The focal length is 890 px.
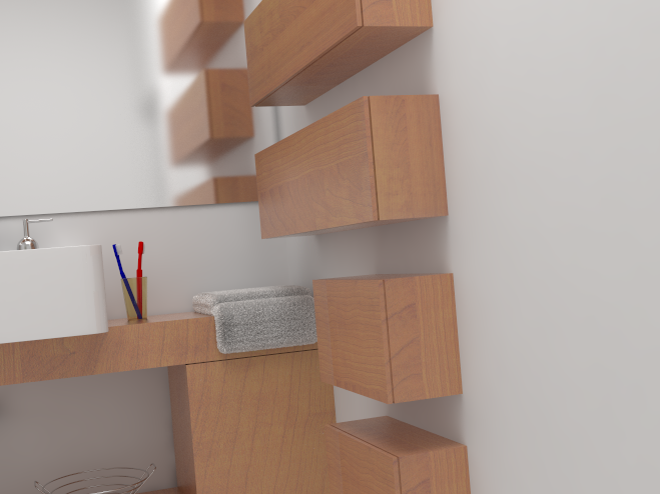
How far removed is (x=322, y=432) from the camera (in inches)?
99.9

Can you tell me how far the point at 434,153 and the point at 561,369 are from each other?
540mm

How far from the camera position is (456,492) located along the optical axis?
178 cm

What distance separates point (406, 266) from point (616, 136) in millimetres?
793

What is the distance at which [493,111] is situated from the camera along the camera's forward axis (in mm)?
1596

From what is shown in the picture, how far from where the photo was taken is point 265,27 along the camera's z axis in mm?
2344

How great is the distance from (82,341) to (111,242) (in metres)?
0.46

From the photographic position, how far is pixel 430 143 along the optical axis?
5.85 feet

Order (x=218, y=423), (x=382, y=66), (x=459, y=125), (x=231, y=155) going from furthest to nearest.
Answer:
(x=231, y=155), (x=218, y=423), (x=382, y=66), (x=459, y=125)

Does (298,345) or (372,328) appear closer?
(372,328)

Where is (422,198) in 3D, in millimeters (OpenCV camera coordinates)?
(183, -97, 1773)

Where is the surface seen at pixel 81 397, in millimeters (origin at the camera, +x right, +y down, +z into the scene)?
(-750, 455, 2666)

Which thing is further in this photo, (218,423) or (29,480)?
(29,480)

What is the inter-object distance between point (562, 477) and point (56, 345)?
4.55 feet

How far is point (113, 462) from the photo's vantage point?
106 inches

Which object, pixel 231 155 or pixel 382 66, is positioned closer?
pixel 382 66

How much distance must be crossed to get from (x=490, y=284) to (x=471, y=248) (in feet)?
0.30

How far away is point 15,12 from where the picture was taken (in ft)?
8.65

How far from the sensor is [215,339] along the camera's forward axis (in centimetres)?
245

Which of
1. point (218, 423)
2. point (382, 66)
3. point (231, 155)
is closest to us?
point (382, 66)

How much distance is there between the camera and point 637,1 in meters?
1.22

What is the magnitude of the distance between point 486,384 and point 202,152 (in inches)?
56.3

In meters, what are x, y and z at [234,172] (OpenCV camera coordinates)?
(-0.30, -0.24, 2.84)
